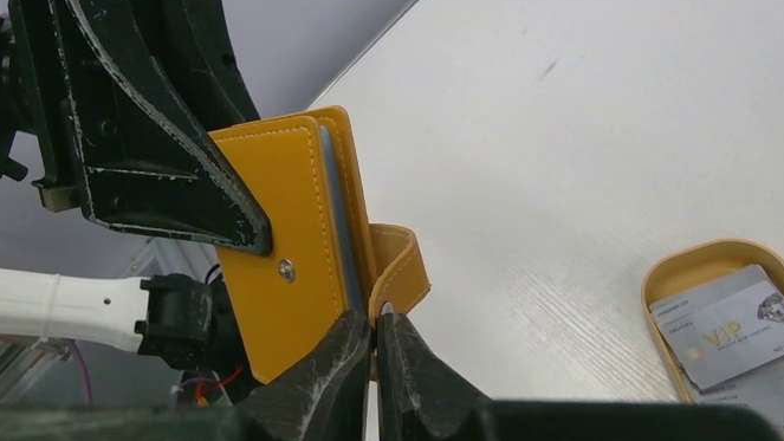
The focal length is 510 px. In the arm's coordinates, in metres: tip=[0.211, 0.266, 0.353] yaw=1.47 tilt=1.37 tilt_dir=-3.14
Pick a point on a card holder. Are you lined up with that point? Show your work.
Card holder: at (342, 265)
Spot straight below the gripper: (373, 316)
Offset right in the image ~ -0.012 m
Offset up in the image ~ 0.021 m
Image right, in the arm's axes = (cos(yaw), sin(yaw)) = (cos(1.47), sin(1.47)) = (0.101, 0.995)
Image up, in the arm's axes = (-sin(yaw), cos(yaw)) = (-0.995, 0.101)
Move = offset right * image right + offset up * image up = -0.012 * (0.101, 0.995) + 0.021 * (-0.995, 0.101) = (-0.022, -0.010) m
Target = tip + move = (0.211, 0.266) + (-0.022, -0.010) = (0.189, 0.256) m
Length of the move = sqrt((-0.022)**2 + (-0.010)**2) = 0.024 m
Lined up (within 0.02 m)? 0.024 >= 0.02, so no
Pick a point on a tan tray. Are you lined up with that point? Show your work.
Tan tray: at (697, 265)
Spot straight below the gripper: (373, 316)
Offset right in the image ~ 0.124 m
Offset up in the image ~ 0.129 m
Image right, in the arm's axes = (cos(yaw), sin(yaw)) = (cos(1.47), sin(1.47)) = (0.101, 0.995)
Image up, in the arm's axes = (-sin(yaw), cos(yaw)) = (-0.995, 0.101)
Move = offset right * image right + offset up * image up = 0.124 * (0.101, 0.995) + 0.129 * (-0.995, 0.101) = (-0.116, 0.136) m
Target = tip + move = (0.211, 0.266) + (-0.116, 0.136) = (0.095, 0.402) m
Length of the move = sqrt((-0.116)**2 + 0.136**2) = 0.179 m
Lined up (within 0.02 m)? 0.179 >= 0.02, so no
